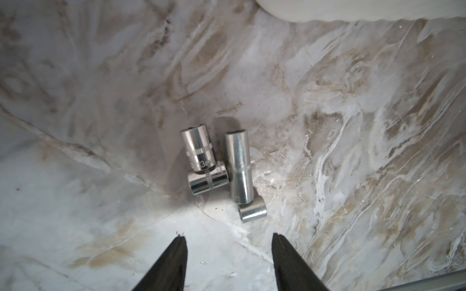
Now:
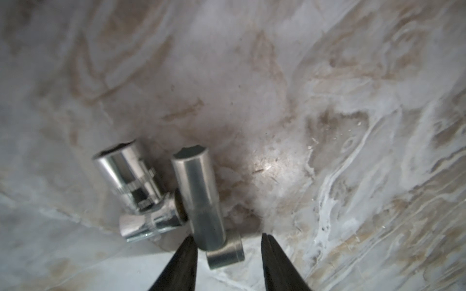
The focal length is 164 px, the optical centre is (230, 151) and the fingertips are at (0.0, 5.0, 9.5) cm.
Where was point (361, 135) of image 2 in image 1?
[339, 128]
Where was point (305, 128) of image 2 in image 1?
[304, 122]
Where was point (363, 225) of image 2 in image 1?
[348, 199]
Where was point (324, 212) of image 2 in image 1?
[319, 186]
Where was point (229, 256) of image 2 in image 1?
[256, 210]
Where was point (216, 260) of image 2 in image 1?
[247, 213]
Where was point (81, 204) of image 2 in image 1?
[153, 172]
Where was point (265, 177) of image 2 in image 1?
[278, 155]
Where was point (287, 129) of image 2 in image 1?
[292, 122]
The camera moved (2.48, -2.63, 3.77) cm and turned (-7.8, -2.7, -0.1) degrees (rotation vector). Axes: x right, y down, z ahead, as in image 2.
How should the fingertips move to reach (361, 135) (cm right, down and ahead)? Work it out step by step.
Same point in image 1: (339, 128)
Lens distortion: small
With the camera's turn undone = (339, 128) rotated by (7.8, 2.7, 0.1) degrees = (354, 104)
Disparity in y = 104 - 135 = -31 px
Pixels from centre = 104 - 151 = -47 px
Depth = (focal length × move down - pixels from centre × move ahead) / disparity = (164 × (-2.63) - (-47) × 3.77) / (-31) = (-431.32 - (-177.19)) / (-31) = -254.13 / (-31) = 8.2 cm
Right of the camera = (x - centre x) × depth / focal length = (361 - 230) × 8.2 / 164 = 6.5 cm
Down from the camera = (y - centre y) × depth / focal length = (135 - 151) × 8.2 / 164 = -0.8 cm
Offset = (right, down, depth) - fingertips = (6.5, -0.8, 8.2) - (0.0, 5.0, 9.5) = (6.5, -5.8, -1.3) cm
Is that point where the fingertips would close? no
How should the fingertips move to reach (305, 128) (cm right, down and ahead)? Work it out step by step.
Same point in image 1: (304, 122)
Lens distortion: small
With the camera's turn undone = (304, 122) rotated by (7.8, 2.7, 0.1) degrees = (316, 97)
Disparity in y = 97 - 128 = -31 px
Pixels from centre = 97 - 151 = -54 px
Depth = (focal length × move down - pixels from centre × move ahead) / disparity = (164 × (-2.63) - (-54) × 3.77) / (-31) = (-431.32 - (-203.58)) / (-31) = -227.74 / (-31) = 7.3 cm
Right of the camera = (x - centre x) × depth / focal length = (305 - 230) × 7.3 / 164 = 3.3 cm
Down from the camera = (y - centre y) × depth / focal length = (128 - 151) × 7.3 / 164 = -1.0 cm
Offset = (right, down, depth) - fingertips = (3.3, -1.0, 7.3) - (0.0, 5.0, 9.5) = (3.3, -6.0, -2.2) cm
Is that point where the fingertips would close? no
